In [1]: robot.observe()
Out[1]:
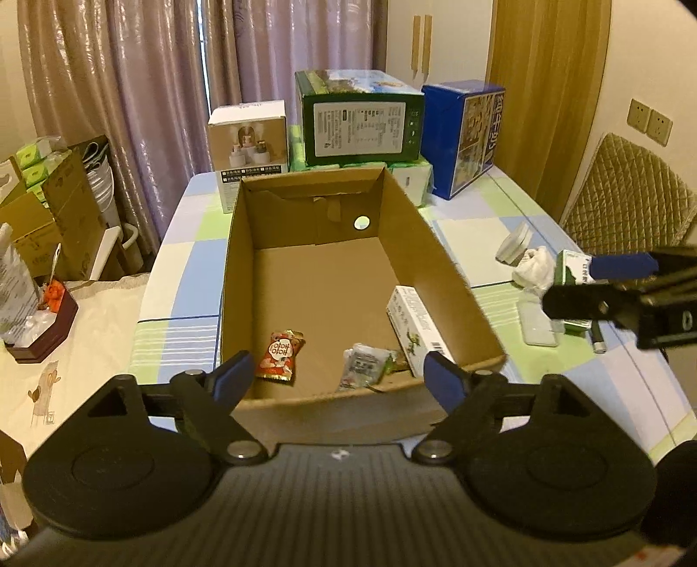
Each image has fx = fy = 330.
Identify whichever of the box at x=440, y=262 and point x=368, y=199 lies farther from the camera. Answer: point x=368, y=199
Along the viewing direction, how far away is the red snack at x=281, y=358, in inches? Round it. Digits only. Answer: 14
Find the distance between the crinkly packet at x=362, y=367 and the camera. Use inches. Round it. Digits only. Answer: 13
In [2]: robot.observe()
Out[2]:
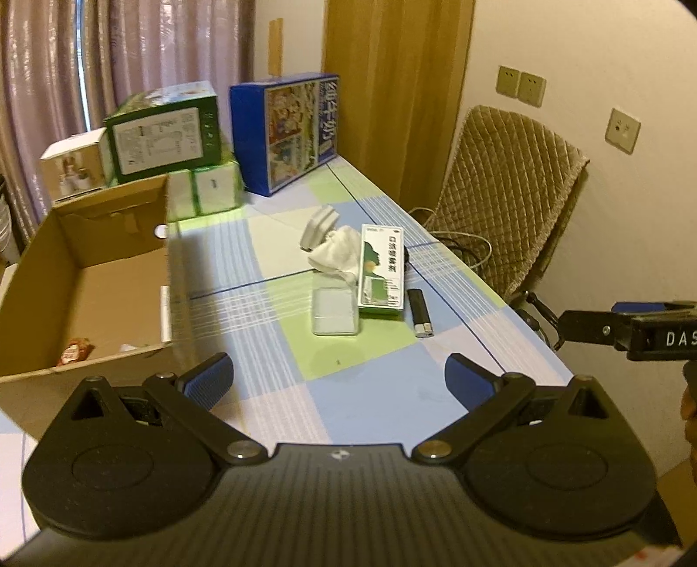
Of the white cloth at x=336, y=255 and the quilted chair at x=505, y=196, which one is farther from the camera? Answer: quilted chair
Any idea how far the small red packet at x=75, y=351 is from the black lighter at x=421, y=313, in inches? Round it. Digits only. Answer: 18
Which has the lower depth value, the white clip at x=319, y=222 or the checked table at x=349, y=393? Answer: checked table
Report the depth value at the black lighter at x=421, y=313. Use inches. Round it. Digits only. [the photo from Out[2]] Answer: 16
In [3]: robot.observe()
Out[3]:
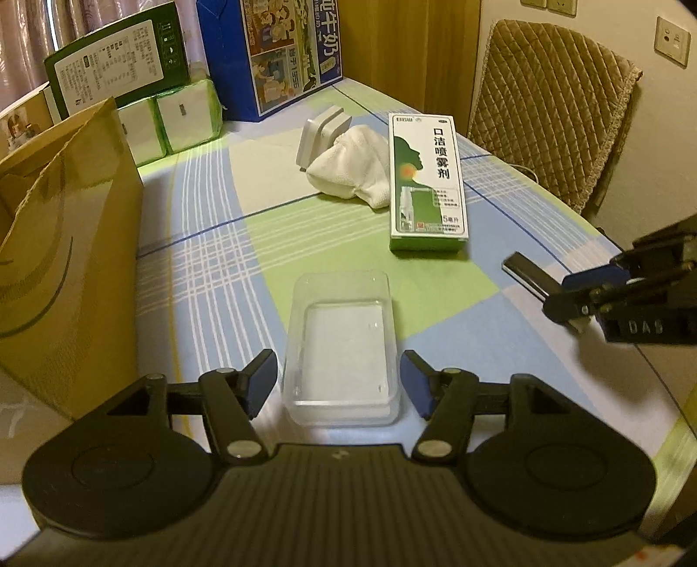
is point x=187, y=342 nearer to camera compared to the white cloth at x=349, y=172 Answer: yep
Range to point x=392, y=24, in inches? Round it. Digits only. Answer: 24
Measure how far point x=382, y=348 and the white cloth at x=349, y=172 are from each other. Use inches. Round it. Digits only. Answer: 6
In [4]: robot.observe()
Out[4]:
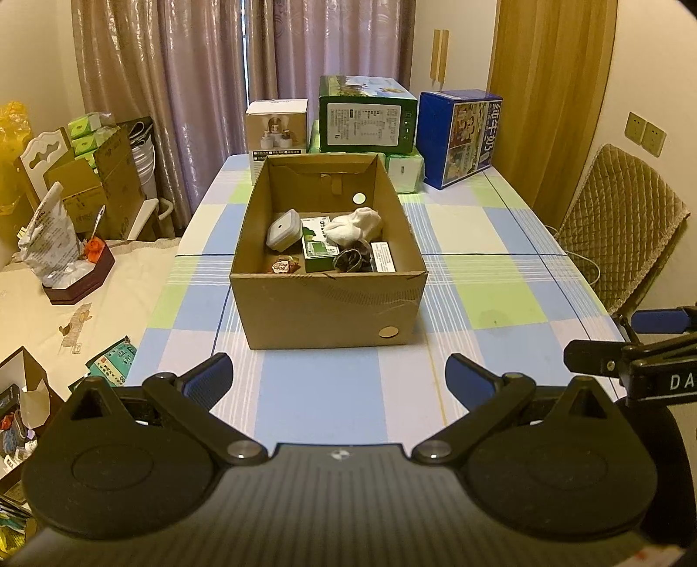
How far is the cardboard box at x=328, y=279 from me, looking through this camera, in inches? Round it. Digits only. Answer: 13
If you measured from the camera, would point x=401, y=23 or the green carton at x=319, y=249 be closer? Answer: green carton at x=319, y=249
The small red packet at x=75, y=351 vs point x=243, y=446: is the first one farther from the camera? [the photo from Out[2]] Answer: yep
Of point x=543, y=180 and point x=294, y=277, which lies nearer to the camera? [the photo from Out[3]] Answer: point x=294, y=277
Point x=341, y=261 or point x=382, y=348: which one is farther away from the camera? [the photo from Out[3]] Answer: point x=341, y=261
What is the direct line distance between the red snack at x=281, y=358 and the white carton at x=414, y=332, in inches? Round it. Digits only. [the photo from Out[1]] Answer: 6
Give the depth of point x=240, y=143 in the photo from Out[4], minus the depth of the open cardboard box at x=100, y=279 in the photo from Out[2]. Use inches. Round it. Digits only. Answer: 46
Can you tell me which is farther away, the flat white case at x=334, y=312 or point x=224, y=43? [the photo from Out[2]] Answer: point x=224, y=43
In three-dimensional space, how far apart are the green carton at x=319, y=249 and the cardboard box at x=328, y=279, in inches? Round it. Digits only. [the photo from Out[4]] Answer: 8
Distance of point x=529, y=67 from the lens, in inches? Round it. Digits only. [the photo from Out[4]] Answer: 27
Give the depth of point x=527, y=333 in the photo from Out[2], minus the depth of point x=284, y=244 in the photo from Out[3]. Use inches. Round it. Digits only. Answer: 5
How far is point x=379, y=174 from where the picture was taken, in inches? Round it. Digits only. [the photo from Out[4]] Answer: 22
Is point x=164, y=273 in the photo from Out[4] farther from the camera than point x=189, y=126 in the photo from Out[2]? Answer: yep
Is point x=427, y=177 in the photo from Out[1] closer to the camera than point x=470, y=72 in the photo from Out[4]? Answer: yep
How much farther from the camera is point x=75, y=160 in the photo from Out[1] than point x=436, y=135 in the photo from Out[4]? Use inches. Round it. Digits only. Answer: 8
